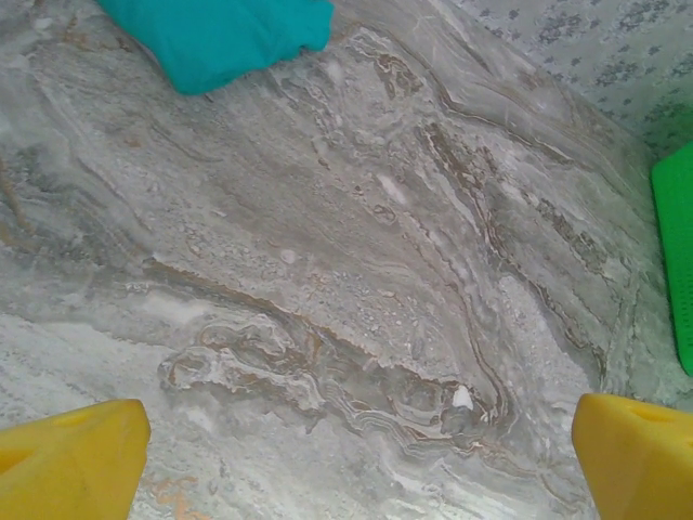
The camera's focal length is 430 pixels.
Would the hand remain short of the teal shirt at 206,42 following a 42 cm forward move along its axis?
no
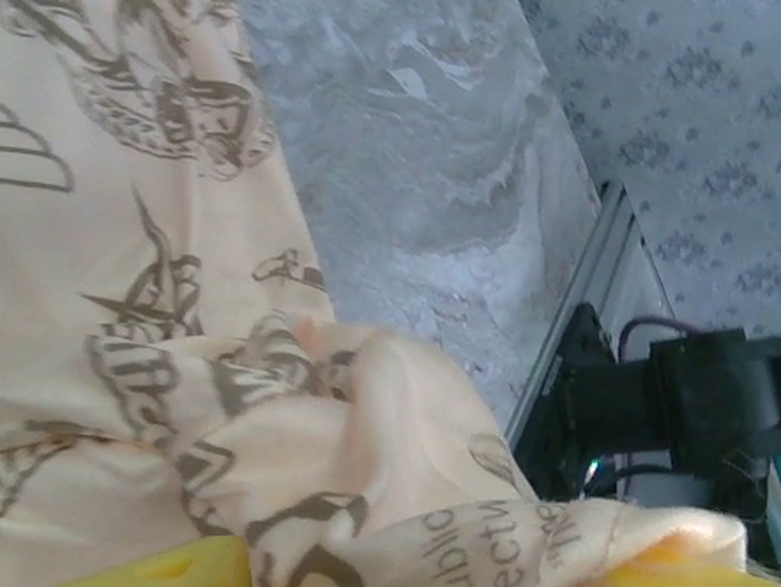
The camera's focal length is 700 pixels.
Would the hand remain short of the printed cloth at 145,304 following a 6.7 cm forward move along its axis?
yes
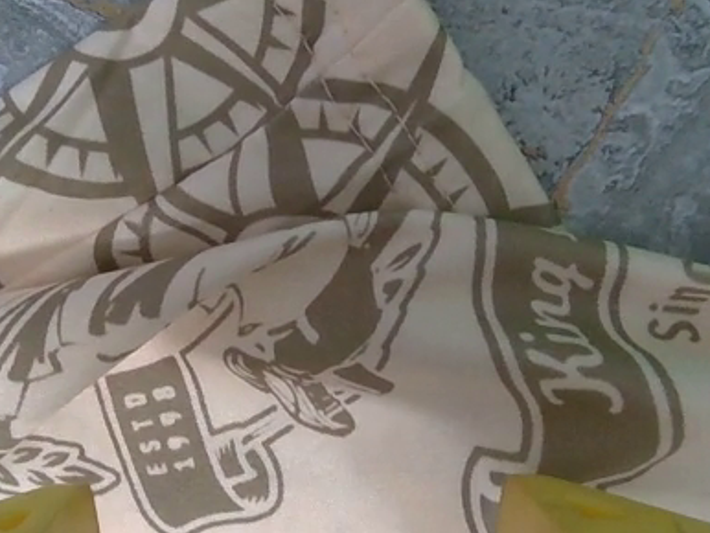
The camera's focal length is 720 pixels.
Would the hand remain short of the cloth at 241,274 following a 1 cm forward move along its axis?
yes
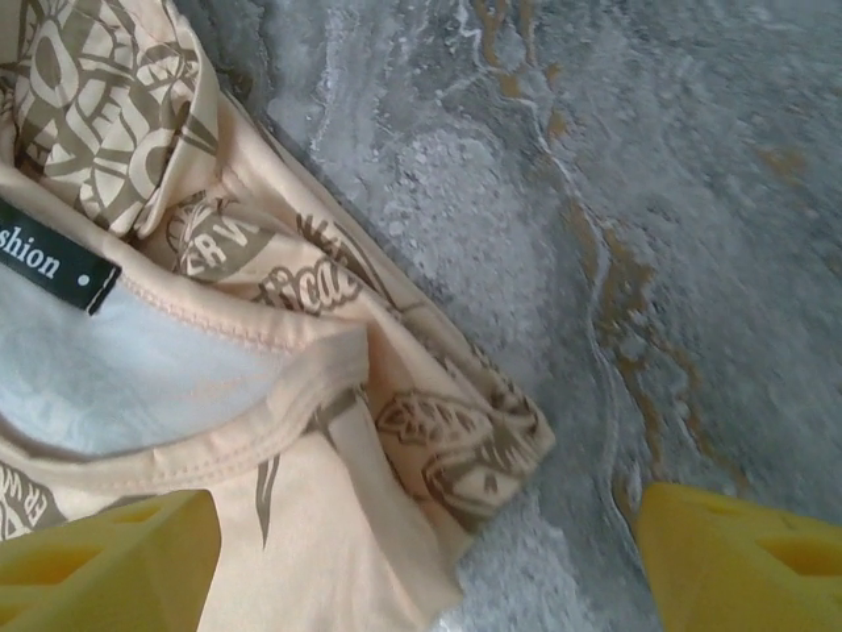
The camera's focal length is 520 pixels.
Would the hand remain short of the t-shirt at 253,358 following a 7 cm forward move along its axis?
no
